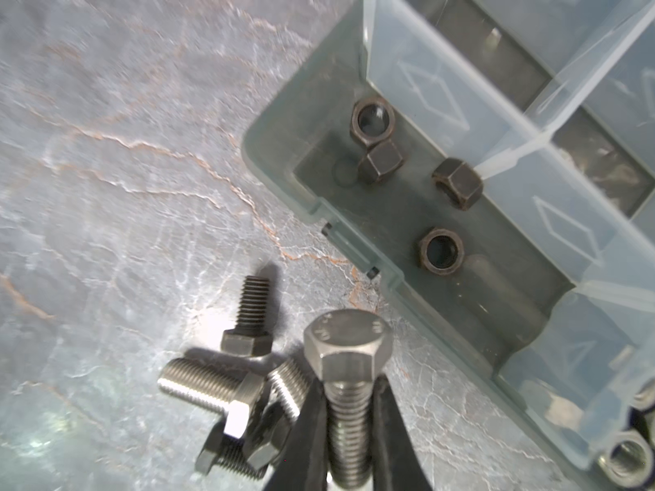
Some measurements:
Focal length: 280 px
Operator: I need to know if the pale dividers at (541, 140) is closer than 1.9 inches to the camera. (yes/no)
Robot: no
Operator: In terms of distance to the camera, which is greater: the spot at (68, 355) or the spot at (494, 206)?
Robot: the spot at (68, 355)
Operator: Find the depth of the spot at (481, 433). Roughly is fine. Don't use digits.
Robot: five inches
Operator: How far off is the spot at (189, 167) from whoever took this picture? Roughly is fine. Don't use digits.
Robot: six inches
